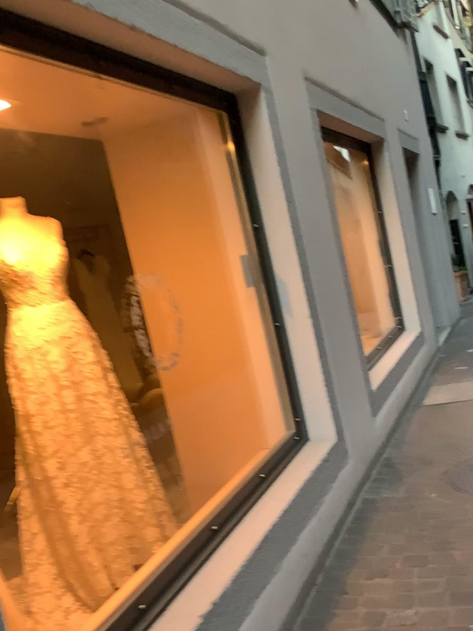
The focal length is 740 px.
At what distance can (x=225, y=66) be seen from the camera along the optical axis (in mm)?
3096

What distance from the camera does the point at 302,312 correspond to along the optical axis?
3570 millimetres

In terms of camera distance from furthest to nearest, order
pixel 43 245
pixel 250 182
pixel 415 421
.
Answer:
pixel 415 421 > pixel 250 182 > pixel 43 245

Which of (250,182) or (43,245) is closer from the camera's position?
(43,245)

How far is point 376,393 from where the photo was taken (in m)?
4.54

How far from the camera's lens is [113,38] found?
7.49 ft

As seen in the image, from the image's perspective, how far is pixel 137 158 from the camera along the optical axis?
3.67m

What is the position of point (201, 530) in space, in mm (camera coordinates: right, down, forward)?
(-127, 772, 2637)

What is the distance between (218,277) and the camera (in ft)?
11.9

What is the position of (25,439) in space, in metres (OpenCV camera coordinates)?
(-0.91, 0.53, 3.20)

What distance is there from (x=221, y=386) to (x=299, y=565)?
113 centimetres

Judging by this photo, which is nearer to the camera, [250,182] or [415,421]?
[250,182]

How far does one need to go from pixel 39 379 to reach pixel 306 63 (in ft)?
7.95

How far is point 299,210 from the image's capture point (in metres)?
3.66

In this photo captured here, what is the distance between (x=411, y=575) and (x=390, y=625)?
352 millimetres

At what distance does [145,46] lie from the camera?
8.03 feet

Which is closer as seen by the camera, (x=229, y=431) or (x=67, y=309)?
(x=67, y=309)

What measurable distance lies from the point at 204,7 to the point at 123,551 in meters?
2.25

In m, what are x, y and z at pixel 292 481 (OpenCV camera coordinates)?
(0.23, 0.68, 3.04)

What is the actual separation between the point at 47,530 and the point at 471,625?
5.99 feet

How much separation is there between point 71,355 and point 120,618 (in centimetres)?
141

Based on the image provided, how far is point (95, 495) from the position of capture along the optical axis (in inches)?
125

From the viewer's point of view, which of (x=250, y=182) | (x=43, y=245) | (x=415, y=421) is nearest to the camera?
(x=43, y=245)
